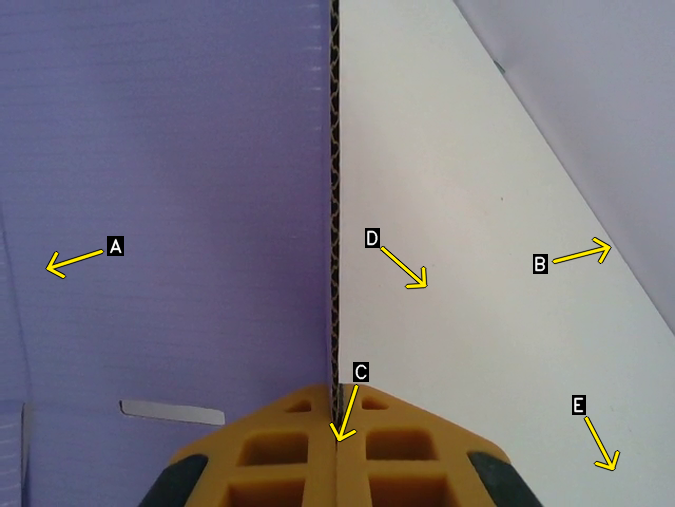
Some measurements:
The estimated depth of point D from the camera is twenty-six centimetres.
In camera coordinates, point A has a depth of eleven centimetres.
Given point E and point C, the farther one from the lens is point E.
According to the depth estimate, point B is forty-two centimetres from the camera.
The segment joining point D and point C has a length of twenty centimetres.
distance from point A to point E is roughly forty centimetres
